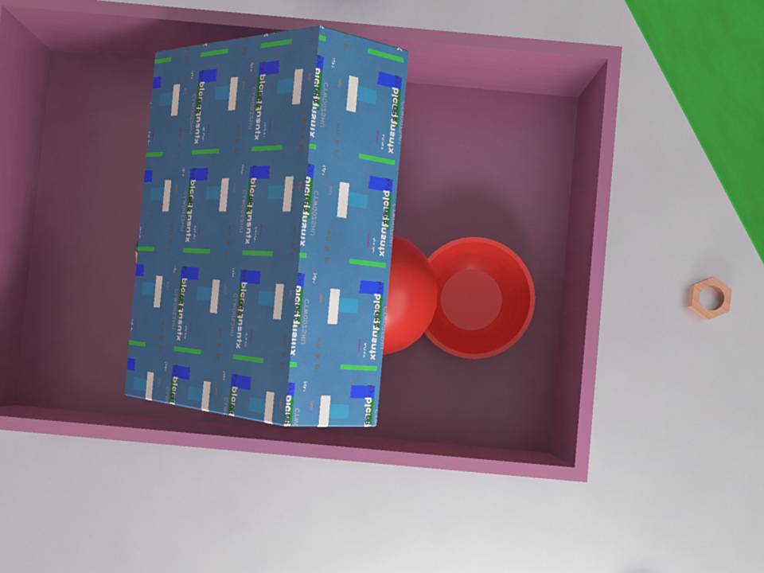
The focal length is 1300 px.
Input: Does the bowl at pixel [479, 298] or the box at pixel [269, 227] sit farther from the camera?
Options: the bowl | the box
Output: the bowl
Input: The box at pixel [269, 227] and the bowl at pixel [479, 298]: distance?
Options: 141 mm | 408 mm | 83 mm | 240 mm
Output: 240 mm
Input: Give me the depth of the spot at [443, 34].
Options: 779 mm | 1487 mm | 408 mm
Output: 779 mm
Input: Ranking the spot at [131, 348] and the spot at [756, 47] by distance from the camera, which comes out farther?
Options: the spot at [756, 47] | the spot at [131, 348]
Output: the spot at [756, 47]
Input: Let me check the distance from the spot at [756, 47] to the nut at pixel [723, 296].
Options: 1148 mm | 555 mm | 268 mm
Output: 555 mm
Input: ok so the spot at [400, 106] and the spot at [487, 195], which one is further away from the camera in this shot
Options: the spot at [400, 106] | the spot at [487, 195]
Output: the spot at [487, 195]
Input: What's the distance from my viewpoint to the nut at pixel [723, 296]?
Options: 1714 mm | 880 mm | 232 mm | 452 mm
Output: 880 mm
